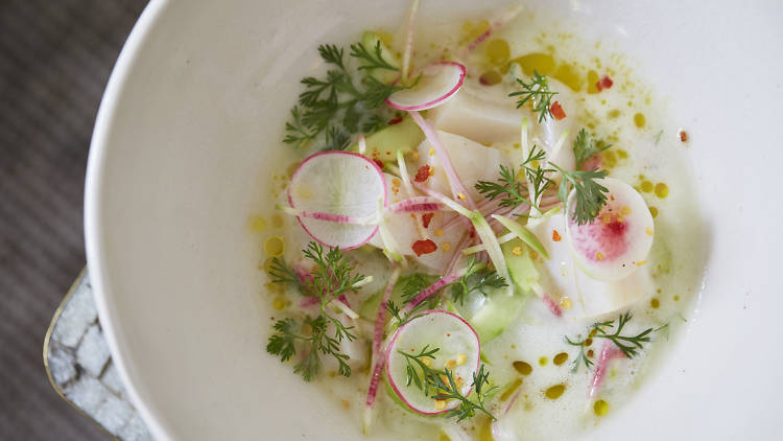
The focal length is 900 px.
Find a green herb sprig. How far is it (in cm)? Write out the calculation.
Location: (318, 325)
Edges: (305, 379), (323, 248)
Size in pixels = √((323 − 305)² + (379 − 248)²) = 132 px
Actual size ≈ 3.6 cm
Distance = focal length × actual size / size in pixels = 900 × 3.6 / 132 = 24.5 cm
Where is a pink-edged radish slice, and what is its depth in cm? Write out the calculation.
Location: (447, 354)
Edges: (403, 401), (459, 317)
Size in pixels = √((459 − 403)² + (401 − 317)²) = 101 px
Actual size ≈ 2.7 cm
Distance = focal length × actual size / size in pixels = 900 × 2.7 / 101 = 24.1 cm
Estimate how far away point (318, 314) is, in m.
0.248
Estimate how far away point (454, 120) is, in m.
0.248
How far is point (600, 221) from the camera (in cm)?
23.8
